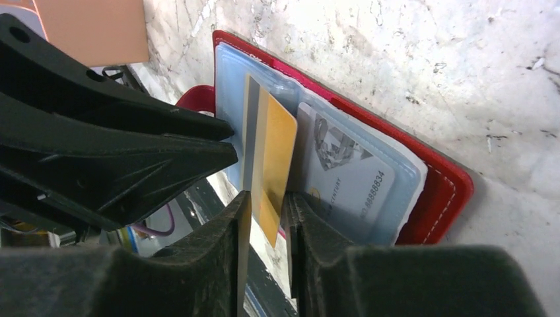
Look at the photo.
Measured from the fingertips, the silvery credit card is 4.7 centimetres away.
